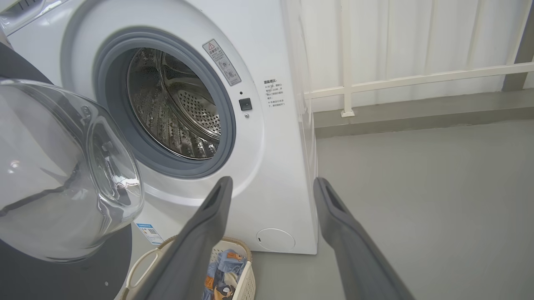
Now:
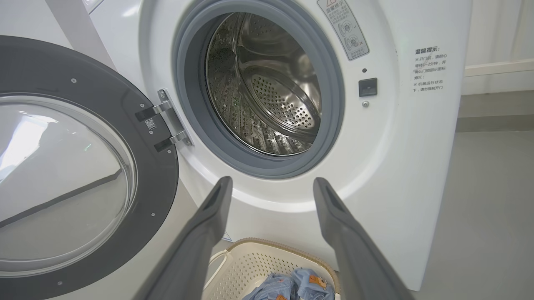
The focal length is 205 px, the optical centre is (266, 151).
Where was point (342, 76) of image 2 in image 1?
[228, 96]
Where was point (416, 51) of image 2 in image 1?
[264, 82]
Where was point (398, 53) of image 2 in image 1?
[255, 83]
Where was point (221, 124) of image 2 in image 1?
[146, 135]
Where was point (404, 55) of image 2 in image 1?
[258, 84]
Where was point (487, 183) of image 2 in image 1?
[370, 171]
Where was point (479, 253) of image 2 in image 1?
[359, 221]
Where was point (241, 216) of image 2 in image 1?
[169, 214]
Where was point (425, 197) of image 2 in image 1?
[294, 178]
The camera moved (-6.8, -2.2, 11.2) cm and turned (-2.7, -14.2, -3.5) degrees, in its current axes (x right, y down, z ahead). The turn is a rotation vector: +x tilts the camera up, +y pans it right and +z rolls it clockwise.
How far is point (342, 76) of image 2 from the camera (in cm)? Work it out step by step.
Match in image 1: (228, 96)
Lens distortion: small
With the camera's turn undone = (228, 96) rotated by (2.7, 14.2, 3.5) degrees = (283, 86)
Parallax in x = 283 - 342 = -59 px
Pixels from centre = 283 - 266 = 17 px
Depth = (focal length * move right - pixels from centre * move ahead) / parallax = (205 * (-6.8) - 17 * 11.2) / (-59) = (-1394 - 190.4) / (-59) = -1584.4 / (-59) = 26.9 cm
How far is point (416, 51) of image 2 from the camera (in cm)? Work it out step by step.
Match in image 1: (264, 82)
Lens distortion: small
With the camera's turn undone = (264, 82) rotated by (2.7, 14.2, 3.5) degrees = (321, 70)
Parallax in x = 321 - 416 = -95 px
Pixels from centre = 321 - 266 = 55 px
Depth = (focal length * move right - pixels from centre * move ahead) / parallax = (205 * (-6.8) - 55 * 11.2) / (-95) = (-1394 - 616) / (-95) = -2010 / (-95) = 21.2 cm
